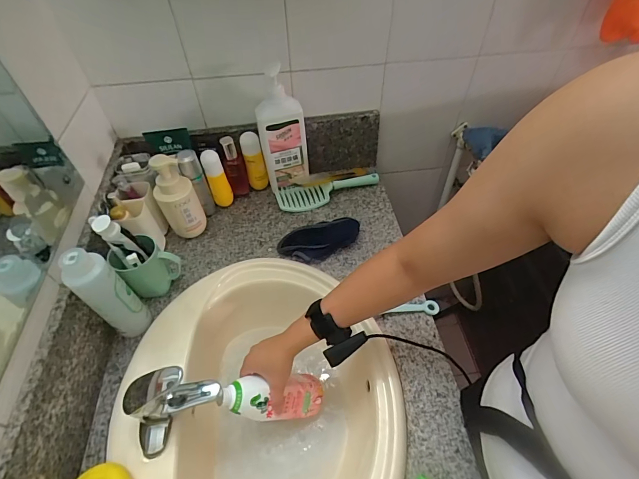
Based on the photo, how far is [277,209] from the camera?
0.842 m

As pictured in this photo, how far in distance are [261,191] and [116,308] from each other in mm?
415

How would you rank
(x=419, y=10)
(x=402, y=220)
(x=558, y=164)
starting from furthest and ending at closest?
(x=402, y=220), (x=419, y=10), (x=558, y=164)

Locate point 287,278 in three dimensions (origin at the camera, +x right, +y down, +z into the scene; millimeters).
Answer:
(-64, 80, 721)

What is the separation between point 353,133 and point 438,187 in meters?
0.341

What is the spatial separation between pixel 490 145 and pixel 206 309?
0.694 metres

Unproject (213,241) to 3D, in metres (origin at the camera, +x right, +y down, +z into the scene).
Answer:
(-0.236, 0.004, 0.793)

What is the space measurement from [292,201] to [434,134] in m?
0.393

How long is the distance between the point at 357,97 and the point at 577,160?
2.098 ft

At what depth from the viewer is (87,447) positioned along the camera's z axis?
0.544 meters

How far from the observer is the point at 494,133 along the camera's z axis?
0.783m

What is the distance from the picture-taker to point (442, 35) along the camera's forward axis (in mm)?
734

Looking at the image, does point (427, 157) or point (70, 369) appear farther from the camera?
point (427, 157)

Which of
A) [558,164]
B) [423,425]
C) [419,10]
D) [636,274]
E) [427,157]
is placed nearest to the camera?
[636,274]

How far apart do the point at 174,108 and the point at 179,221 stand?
242 mm

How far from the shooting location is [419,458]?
51.7 centimetres

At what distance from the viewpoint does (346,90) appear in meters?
0.782

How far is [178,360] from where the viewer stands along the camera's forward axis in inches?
25.72

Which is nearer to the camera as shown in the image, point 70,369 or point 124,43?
point 70,369

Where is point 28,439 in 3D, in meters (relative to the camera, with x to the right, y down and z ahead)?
(-0.360, 0.247, 0.440)

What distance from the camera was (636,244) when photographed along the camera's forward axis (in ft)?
0.692

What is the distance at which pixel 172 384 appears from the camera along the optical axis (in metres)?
0.522

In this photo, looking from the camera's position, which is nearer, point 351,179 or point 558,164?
point 558,164
